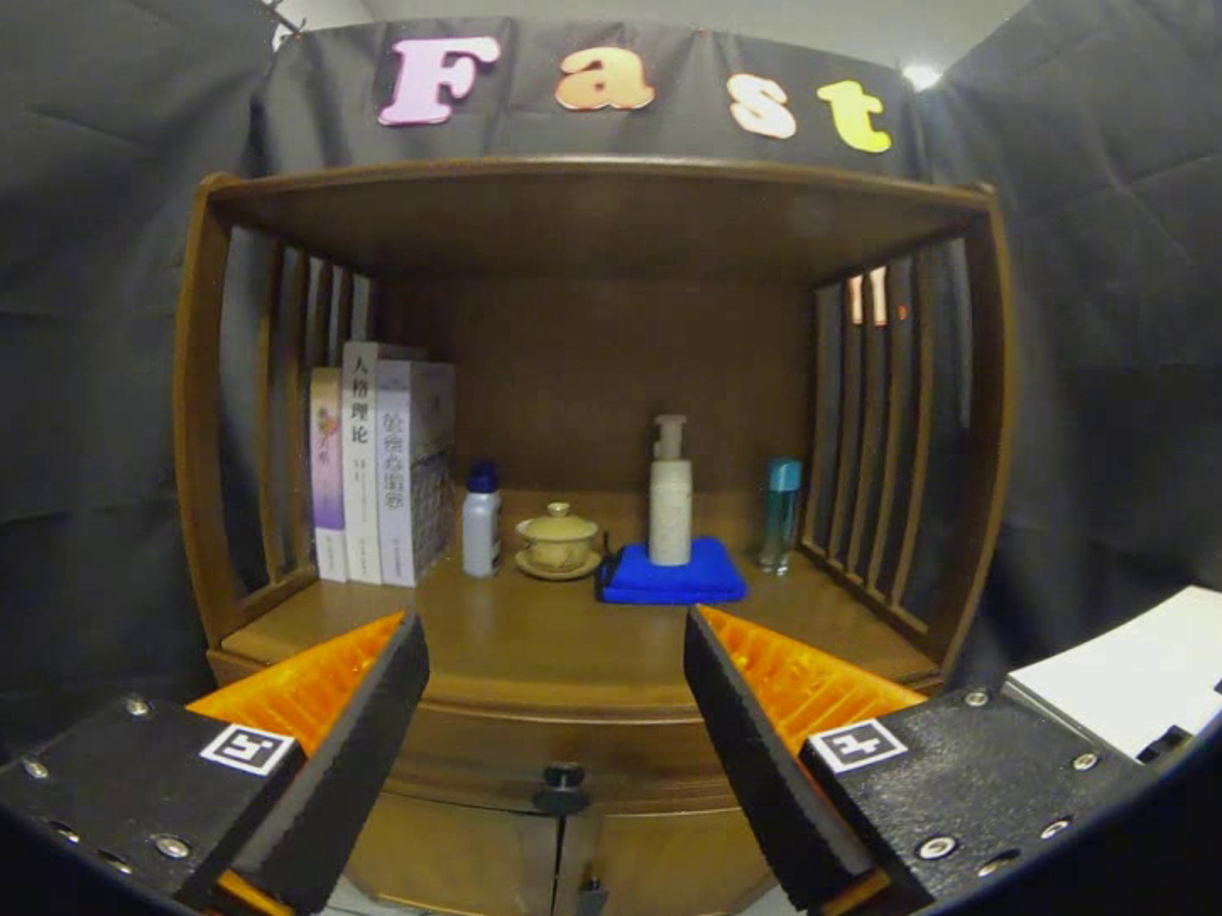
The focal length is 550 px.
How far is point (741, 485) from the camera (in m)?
0.61
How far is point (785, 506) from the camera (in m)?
0.52
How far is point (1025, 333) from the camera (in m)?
0.82
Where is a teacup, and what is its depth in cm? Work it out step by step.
Pixel: (558, 539)
Edges: (518, 540), (600, 540)
Apparent size = 600 − 518 = 82 px
Actual size ≈ 8.0 cm
Depth = focal length × actual size ÷ apparent size = 550 × 8.0 ÷ 82 = 53.7 cm
